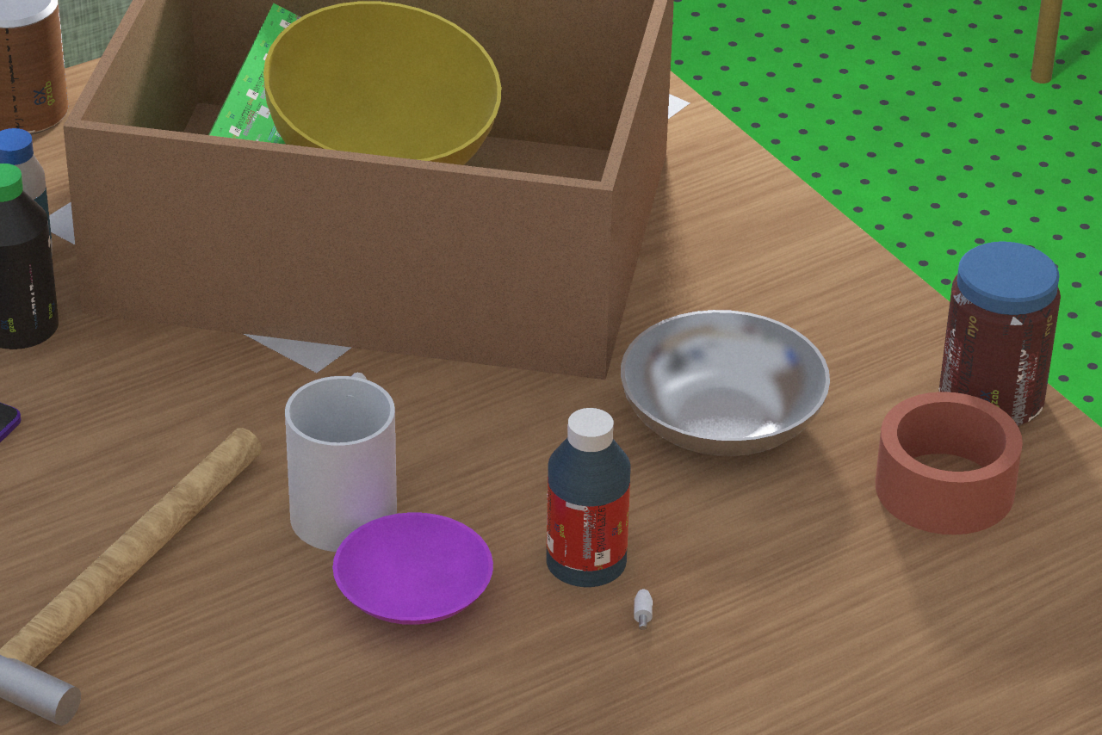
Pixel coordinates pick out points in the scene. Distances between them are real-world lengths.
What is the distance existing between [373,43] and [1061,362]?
148.9cm

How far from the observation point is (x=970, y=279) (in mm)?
2126

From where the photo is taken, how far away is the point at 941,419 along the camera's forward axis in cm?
214.2

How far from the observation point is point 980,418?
213.0 centimetres

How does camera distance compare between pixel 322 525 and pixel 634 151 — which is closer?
pixel 322 525

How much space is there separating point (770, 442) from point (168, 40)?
0.612 m

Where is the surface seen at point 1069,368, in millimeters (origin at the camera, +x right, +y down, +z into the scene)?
(613, 2, 3563)

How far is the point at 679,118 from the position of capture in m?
2.494

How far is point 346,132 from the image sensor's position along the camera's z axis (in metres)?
2.287

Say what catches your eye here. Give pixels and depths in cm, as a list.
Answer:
- bowl (724, 381): 221.6 cm

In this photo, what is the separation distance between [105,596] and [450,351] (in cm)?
35.4

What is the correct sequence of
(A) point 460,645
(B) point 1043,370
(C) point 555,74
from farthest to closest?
(C) point 555,74, (B) point 1043,370, (A) point 460,645

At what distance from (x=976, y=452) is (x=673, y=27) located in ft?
6.773

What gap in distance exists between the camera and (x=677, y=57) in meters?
4.081

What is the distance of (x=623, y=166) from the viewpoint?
2166 mm

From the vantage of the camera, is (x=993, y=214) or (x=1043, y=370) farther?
(x=993, y=214)

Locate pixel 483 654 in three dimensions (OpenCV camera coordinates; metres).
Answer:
(-0.045, 0.190, 1.993)

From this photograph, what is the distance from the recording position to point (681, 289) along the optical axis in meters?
2.310
